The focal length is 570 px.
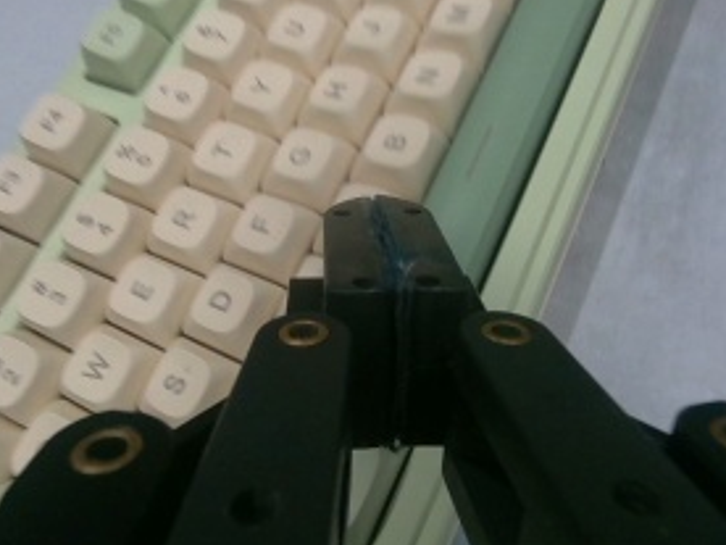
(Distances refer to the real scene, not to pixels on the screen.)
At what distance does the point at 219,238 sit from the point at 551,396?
0.281 ft

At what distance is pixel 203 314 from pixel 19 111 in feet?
0.47

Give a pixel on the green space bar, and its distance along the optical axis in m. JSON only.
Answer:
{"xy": [508, 114], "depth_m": 0.124}

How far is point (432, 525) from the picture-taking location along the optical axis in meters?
0.10

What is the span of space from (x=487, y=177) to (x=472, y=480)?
2.53 inches

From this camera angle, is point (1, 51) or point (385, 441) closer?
point (385, 441)

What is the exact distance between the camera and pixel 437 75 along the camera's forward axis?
13.1 centimetres

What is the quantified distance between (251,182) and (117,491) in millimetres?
89

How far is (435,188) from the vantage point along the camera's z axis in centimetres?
12.3

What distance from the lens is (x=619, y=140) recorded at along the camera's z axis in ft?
0.48

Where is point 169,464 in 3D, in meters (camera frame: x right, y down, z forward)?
(-0.021, 0.021, 0.060)

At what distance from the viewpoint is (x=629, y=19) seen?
138mm

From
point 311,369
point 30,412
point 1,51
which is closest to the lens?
point 311,369

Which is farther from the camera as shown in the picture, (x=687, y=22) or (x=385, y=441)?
(x=687, y=22)

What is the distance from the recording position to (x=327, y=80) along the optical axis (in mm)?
137

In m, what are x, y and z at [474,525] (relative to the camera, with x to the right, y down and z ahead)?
(0.015, 0.034, 0.076)

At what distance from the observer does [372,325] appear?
0.08 meters

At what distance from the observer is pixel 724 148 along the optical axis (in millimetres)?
141
